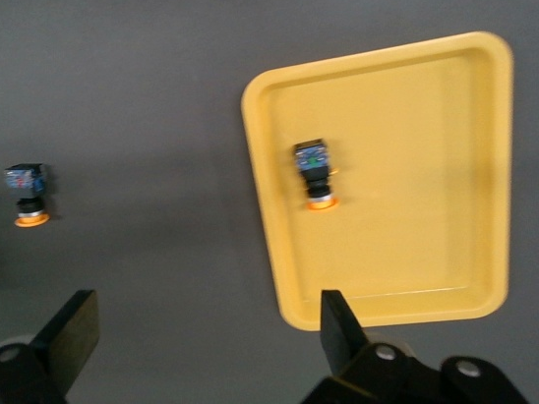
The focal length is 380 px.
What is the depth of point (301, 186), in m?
0.460
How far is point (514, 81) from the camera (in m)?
0.395
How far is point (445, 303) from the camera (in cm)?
46.8
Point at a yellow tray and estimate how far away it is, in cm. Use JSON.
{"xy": [265, 179], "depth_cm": 43.3}
